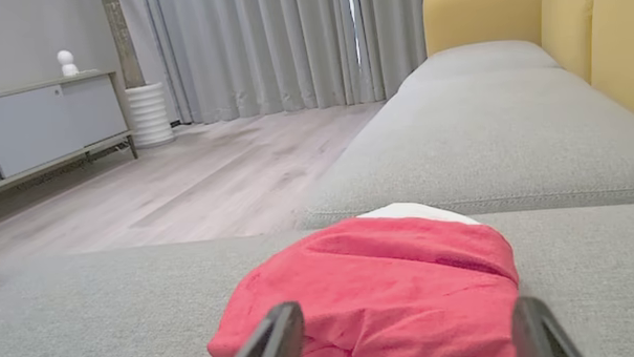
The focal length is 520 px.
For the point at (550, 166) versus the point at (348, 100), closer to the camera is the point at (550, 166).
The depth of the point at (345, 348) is 0.22m.
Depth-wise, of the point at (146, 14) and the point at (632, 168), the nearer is the point at (632, 168).
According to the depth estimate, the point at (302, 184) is 2.12m from the camera.
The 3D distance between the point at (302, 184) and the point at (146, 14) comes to 2.62m.
